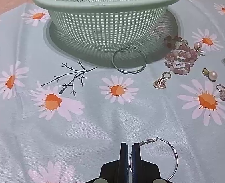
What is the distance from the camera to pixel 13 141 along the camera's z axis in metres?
0.157

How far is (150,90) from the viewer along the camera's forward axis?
19.3cm

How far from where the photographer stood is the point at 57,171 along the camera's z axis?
141 millimetres

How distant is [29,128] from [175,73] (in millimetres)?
179

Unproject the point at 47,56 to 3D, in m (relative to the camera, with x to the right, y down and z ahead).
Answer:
(-0.088, -0.048, 0.224)

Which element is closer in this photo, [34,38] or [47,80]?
[47,80]

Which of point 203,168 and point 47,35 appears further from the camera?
point 47,35

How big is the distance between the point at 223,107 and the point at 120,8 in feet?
0.508

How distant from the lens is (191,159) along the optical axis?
145 millimetres

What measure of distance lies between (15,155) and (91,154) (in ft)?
0.256

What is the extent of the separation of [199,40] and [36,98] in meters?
0.249

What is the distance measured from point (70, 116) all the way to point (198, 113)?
135 mm

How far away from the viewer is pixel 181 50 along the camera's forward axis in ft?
0.766

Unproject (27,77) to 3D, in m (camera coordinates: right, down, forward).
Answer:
(-0.109, -0.020, 0.205)

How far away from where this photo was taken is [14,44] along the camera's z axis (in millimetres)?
242

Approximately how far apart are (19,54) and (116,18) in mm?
152

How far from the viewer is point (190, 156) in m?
0.147

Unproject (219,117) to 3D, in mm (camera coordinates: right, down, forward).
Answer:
(117, 27, 166)

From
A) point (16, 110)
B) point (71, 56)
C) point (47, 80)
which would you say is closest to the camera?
point (16, 110)

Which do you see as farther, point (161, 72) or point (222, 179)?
point (161, 72)

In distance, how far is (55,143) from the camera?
0.157m

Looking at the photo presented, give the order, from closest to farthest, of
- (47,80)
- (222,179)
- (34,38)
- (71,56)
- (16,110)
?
(222,179) → (16,110) → (47,80) → (71,56) → (34,38)

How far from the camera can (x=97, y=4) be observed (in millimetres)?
151
